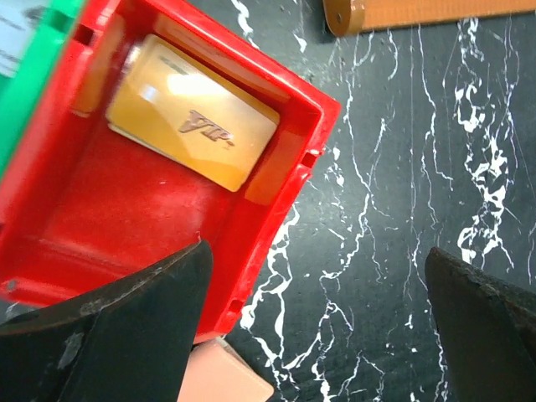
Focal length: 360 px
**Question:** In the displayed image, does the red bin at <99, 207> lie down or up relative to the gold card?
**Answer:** down

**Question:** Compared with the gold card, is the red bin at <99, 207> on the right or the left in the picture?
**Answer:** left

